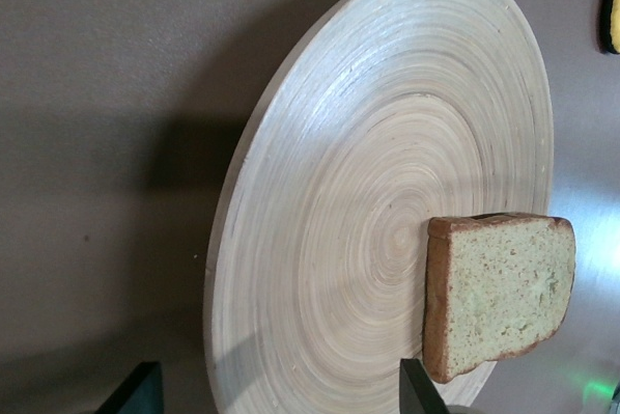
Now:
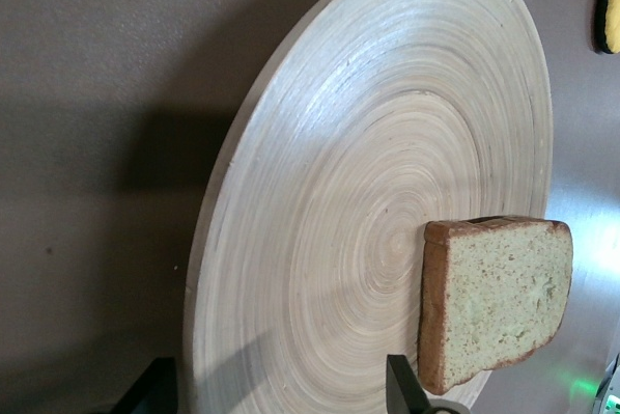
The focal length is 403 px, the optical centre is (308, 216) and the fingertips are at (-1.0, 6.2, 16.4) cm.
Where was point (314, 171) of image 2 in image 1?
[321, 168]
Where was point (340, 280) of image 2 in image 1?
[347, 271]
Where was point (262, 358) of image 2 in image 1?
[274, 339]
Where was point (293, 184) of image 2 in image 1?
[302, 180]
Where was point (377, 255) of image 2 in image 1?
[382, 249]
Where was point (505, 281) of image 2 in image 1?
[507, 275]
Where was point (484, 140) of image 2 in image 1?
[486, 140]
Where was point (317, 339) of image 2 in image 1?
[325, 326]
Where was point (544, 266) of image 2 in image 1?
[546, 261]
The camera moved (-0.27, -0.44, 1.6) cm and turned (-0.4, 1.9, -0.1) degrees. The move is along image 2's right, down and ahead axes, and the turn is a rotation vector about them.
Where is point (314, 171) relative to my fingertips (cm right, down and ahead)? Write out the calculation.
In image 1: (321, 168)
Lens distortion: small
Without the rotation = (321, 168) rotated by (0.4, -1.9, 0.1) degrees = (308, 165)
Shift in x = 308 − 314 = -6 px, too small to triangulate
Estimated depth ≈ 17.5 cm
Right of the camera = (x − centre x) × depth / focal length = (314 − 308) × 17.5 / 403 = 0.3 cm
Down from the camera = (y − centre y) × depth / focal length = (171 − 216) × 17.5 / 403 = -2.0 cm
Offset = (right, down, depth) − fingertips = (0.3, -2.0, 17.5) − (-1.0, 6.2, 16.4) = (1.3, -8.2, 1.1) cm
Between the fingers? no
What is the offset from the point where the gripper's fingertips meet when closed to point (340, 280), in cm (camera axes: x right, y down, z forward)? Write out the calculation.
In image 1: (347, 271)
Lens distortion: small
Without the rotation = (347, 271) rotated by (0.4, -1.9, 0.1) degrees = (333, 268)
Shift in y = 268 − 280 = -12 px
Pixels from centre = 268 − 216 = 52 px
Depth = (focal length × move down − pixels from centre × move ahead) / shift = (403 × (-0.44) − 52 × 1.6) / (-12) = (-177.32 − 83.2) / (-12) = -260.52 / (-12) = 21.7 cm
Right of the camera = (x − centre x) × depth / focal length = (340 − 308) × 21.7 / 403 = 1.7 cm
Down from the camera = (y − centre y) × depth / focal length = (280 − 216) × 21.7 / 403 = 3.4 cm
Offset = (right, down, depth) − fingertips = (1.7, 3.4, 21.7) − (-1.0, 6.2, 16.4) = (2.7, -2.8, 5.3) cm
Between the fingers? no
